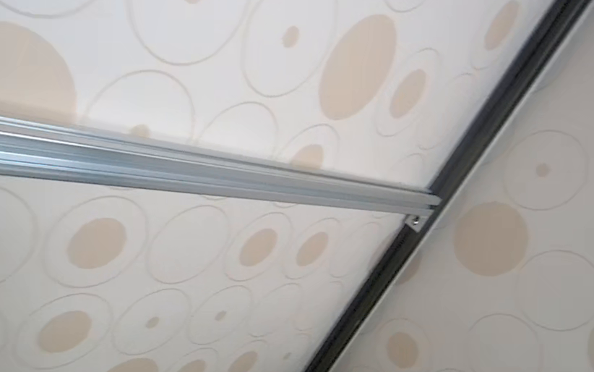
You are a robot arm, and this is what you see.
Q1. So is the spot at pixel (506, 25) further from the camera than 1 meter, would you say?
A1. No

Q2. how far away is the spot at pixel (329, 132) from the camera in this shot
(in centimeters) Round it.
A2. 56 centimeters from the camera.

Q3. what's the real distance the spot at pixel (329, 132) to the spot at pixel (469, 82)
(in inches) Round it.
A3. Around 10 inches, point to point.

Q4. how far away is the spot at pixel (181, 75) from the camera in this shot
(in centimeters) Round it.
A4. Depth: 39 centimeters.

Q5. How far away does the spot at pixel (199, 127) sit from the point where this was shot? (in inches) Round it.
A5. That's 17 inches.

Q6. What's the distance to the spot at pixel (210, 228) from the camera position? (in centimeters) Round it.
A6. The spot at pixel (210, 228) sits about 53 centimeters away.

